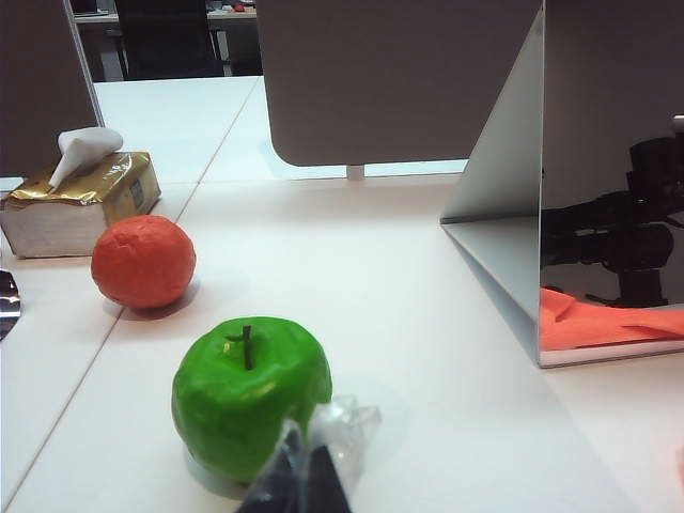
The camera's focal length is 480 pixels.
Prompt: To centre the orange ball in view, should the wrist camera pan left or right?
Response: Left.

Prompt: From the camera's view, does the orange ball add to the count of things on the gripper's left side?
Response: Yes.

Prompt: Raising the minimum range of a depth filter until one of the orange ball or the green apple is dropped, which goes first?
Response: The green apple.

